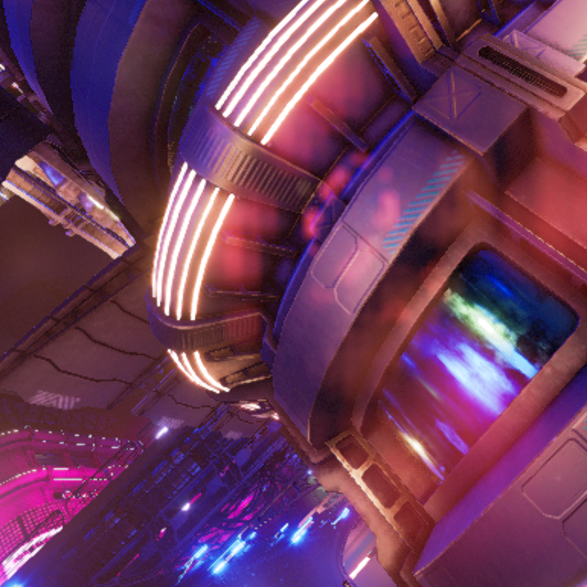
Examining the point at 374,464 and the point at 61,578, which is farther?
the point at 61,578

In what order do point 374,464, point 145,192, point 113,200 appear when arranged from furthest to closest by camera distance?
point 113,200 → point 145,192 → point 374,464

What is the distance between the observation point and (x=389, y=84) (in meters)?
4.69

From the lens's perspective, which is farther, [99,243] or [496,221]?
[99,243]

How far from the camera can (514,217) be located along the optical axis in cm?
393

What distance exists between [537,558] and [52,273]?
89.0m

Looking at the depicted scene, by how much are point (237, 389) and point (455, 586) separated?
416 centimetres

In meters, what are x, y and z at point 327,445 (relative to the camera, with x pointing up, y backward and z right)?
(-1.85, -6.48, 0.46)

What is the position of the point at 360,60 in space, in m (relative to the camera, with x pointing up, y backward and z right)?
(2.26, -4.39, 0.65)

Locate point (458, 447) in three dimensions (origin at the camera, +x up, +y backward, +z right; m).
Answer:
(-1.43, -4.80, 1.60)

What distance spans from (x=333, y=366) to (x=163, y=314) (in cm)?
222

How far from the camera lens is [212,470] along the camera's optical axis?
33.1 meters

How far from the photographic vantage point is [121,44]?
620cm

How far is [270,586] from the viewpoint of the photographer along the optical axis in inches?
1841

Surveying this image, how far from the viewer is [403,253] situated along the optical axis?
156 inches

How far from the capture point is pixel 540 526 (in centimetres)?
352

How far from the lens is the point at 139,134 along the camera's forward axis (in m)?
7.10

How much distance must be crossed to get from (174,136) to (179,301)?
277 cm

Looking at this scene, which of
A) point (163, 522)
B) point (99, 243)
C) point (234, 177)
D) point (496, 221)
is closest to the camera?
point (496, 221)

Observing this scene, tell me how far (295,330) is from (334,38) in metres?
2.79

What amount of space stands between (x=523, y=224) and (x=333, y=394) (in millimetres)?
2541

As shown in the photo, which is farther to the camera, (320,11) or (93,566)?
(93,566)

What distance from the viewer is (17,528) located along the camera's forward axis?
45.9m
